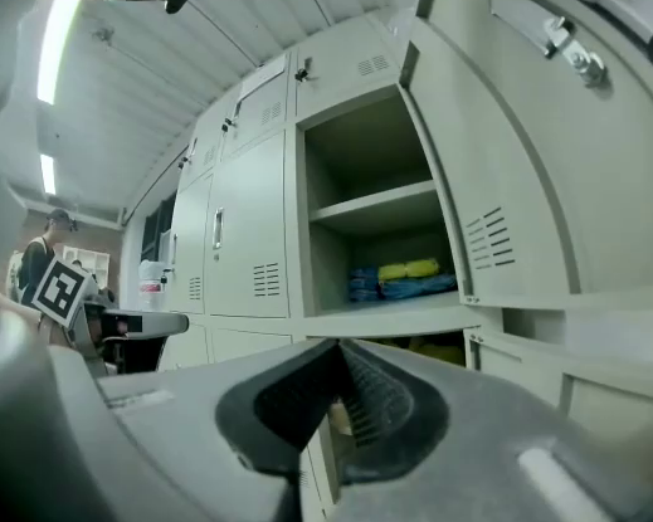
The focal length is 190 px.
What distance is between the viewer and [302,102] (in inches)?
15.05

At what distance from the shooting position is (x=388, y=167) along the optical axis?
1.919 feet

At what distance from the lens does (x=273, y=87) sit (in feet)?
1.489

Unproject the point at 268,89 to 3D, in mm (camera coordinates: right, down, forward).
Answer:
(-196, -542, 463)

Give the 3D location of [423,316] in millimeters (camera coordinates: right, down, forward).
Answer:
(129, 77, 235)

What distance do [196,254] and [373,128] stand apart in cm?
60.0

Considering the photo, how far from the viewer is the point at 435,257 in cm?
57.3

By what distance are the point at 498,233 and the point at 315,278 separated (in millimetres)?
314

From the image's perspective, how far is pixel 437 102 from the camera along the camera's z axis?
19.9 cm

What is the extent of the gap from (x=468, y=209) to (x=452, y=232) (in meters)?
0.038

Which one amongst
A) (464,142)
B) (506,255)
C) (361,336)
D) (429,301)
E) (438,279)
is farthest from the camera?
(438,279)

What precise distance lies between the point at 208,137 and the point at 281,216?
1.968 ft

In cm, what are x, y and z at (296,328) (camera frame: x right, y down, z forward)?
(-5.3, 11.9, 32.4)

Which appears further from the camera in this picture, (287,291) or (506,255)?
(287,291)

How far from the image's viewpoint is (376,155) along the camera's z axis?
519 mm

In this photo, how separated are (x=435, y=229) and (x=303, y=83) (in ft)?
1.992

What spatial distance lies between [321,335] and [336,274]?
223mm

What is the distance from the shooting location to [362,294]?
565 mm

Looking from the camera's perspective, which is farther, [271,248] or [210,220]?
[210,220]

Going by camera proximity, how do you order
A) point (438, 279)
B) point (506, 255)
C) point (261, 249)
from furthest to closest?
point (438, 279), point (261, 249), point (506, 255)

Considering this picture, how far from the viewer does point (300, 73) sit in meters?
0.359

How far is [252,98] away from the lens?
0.499 m

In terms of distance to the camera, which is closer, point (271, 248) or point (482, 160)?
point (482, 160)
